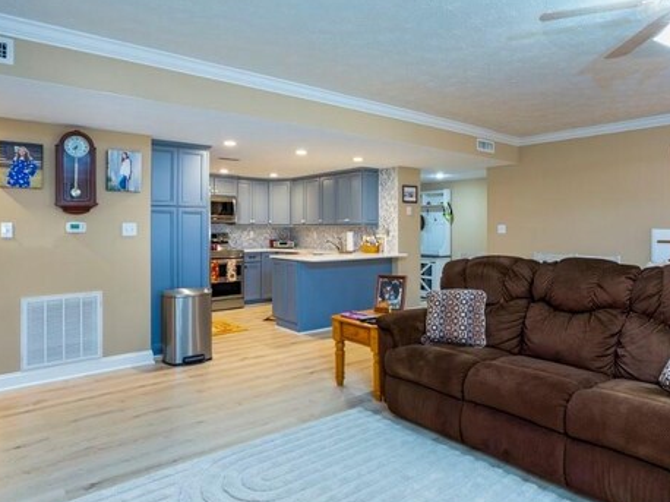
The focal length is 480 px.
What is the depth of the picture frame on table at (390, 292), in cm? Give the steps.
Edges: (390, 274), (390, 311)
Actual span ~ 32.4 cm
Span in the image = 311 - 274 = 37 px
Distance from the camera = focal length * actual span / span in the image = 480 * 32.4 / 37 = 420.3 cm
